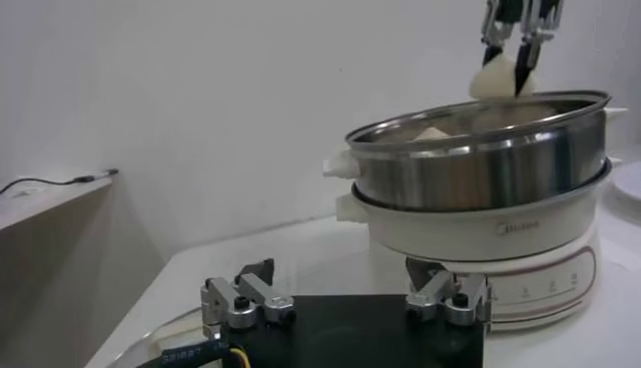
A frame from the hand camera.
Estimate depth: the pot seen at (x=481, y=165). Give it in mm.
285 millimeters
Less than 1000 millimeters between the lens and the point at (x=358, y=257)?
yep
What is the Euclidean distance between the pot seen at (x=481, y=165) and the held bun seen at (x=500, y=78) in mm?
222 millimeters
